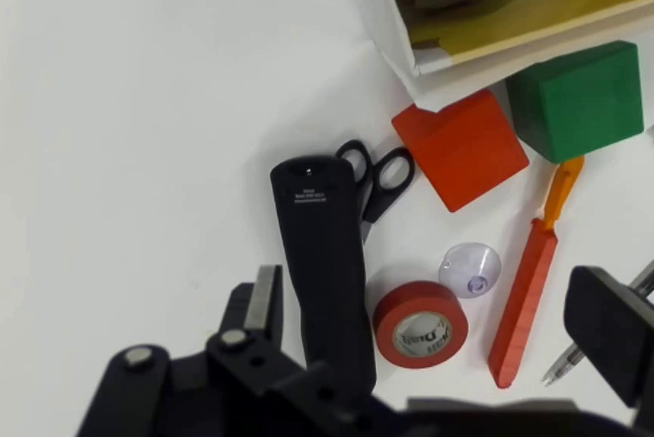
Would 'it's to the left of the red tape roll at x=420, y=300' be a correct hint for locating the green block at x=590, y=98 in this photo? No
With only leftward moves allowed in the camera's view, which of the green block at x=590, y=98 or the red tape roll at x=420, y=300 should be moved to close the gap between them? The green block
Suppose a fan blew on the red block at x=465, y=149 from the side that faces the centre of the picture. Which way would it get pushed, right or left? Right
